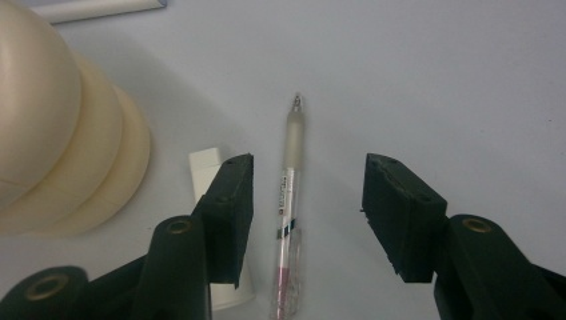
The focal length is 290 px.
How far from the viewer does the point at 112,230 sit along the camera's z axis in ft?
0.60

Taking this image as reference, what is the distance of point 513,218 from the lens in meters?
0.17

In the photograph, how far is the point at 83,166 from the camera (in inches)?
5.18

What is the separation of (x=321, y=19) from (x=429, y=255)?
0.19 meters

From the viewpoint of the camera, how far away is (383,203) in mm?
84

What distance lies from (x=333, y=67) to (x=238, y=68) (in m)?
0.07

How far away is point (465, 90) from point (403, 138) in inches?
2.16

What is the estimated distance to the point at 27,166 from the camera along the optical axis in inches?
4.20

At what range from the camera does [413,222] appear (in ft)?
0.24

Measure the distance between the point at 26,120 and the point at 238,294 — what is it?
0.12 m

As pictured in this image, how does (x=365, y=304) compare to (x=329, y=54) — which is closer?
(x=365, y=304)

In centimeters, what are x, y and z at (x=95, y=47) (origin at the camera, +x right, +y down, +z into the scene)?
(-14.4, -8.6, 22.2)

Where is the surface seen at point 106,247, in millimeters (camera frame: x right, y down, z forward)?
(-110, 55, 179)

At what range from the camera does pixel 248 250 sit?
0.569 feet

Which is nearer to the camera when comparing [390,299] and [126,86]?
[390,299]

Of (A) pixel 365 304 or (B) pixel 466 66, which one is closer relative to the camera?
(A) pixel 365 304

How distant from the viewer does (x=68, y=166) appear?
12.5cm

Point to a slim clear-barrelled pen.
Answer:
(289, 220)
